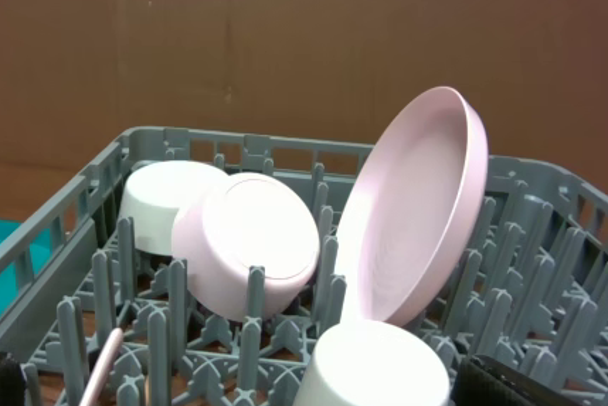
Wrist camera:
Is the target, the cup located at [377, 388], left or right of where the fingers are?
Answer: right
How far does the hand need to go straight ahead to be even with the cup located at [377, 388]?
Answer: ~0.065 meters
